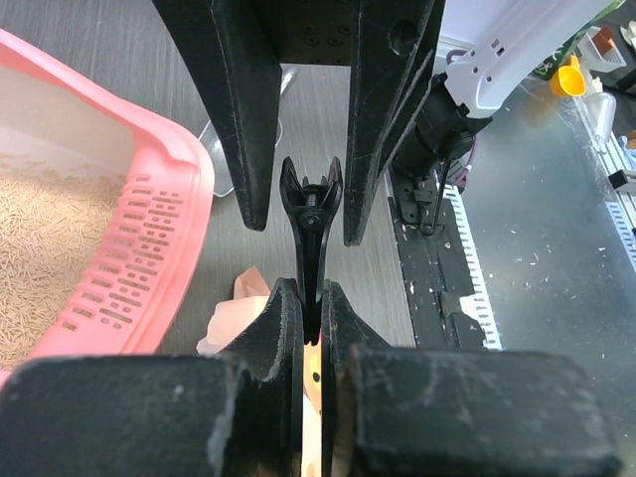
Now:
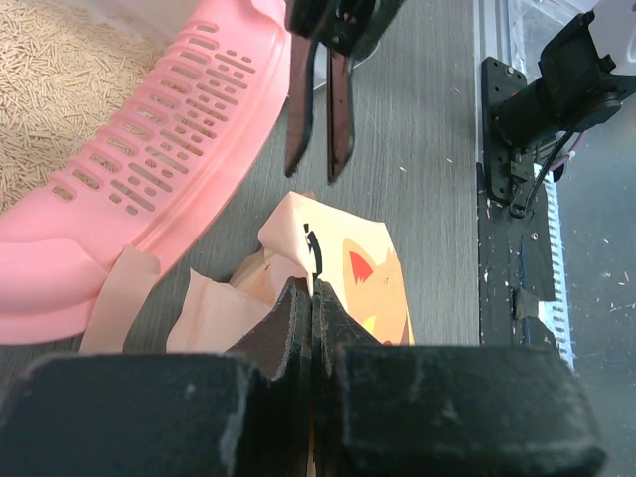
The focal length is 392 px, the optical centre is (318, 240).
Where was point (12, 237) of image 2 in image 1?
hidden
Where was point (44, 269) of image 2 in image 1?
hidden
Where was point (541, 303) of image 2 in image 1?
[462, 299]
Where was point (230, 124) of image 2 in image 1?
[171, 246]
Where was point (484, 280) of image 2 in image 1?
[411, 293]
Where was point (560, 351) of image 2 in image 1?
[487, 333]
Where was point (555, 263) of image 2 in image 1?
[470, 263]
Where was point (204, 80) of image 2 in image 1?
[148, 219]
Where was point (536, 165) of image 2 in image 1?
[439, 185]
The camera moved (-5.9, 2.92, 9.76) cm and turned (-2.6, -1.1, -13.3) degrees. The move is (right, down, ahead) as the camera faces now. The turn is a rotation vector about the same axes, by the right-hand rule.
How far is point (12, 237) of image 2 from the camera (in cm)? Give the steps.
In image 1: hidden, so can't triangulate
Depth by eye ≈ 16.3 cm
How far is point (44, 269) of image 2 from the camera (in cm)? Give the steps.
In image 1: hidden, so can't triangulate
Depth by eye ≈ 16.0 cm
